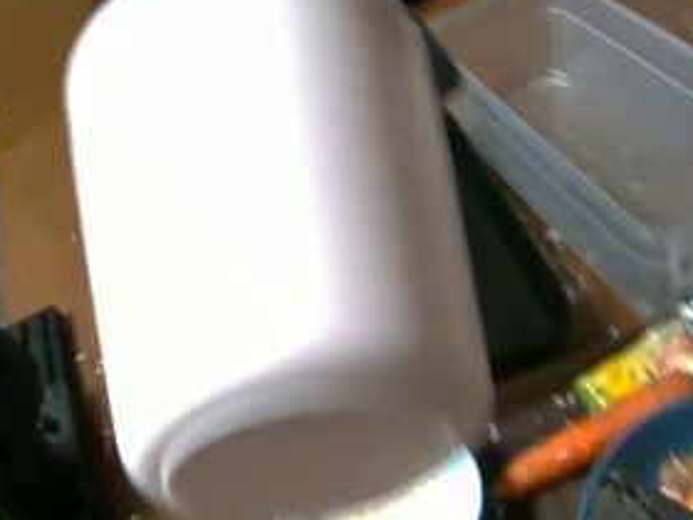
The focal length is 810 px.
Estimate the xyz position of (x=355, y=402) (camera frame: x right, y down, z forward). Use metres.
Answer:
(0.001, 0.019, 0.109)

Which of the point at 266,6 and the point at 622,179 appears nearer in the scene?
the point at 266,6

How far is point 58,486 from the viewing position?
532 millimetres

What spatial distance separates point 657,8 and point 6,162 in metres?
0.739

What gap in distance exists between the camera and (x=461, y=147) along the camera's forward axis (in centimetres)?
70.9

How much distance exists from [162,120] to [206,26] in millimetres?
19

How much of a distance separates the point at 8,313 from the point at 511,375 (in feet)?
1.566

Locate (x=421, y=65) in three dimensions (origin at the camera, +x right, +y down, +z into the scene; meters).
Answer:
(0.014, -0.037, 0.154)

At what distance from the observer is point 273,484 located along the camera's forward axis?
0.125m

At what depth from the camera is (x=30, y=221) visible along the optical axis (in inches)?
33.28

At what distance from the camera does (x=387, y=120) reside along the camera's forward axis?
0.435 ft

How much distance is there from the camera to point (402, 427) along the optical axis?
11.7cm

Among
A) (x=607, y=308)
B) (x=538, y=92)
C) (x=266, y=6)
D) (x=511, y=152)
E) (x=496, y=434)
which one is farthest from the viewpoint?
(x=538, y=92)

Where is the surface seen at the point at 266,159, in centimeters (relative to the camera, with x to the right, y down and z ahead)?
(-1.2, -1.5, 11.9)

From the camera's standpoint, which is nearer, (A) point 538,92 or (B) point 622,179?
(B) point 622,179

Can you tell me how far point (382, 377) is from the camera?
4.30 inches

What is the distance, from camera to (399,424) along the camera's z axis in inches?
4.56

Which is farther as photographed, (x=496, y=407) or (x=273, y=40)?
(x=496, y=407)

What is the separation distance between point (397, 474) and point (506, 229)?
52.2cm

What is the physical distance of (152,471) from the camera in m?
0.115

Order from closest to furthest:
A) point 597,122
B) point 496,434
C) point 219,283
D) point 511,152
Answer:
1. point 219,283
2. point 496,434
3. point 511,152
4. point 597,122

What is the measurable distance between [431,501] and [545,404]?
107mm

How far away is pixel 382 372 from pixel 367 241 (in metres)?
0.019
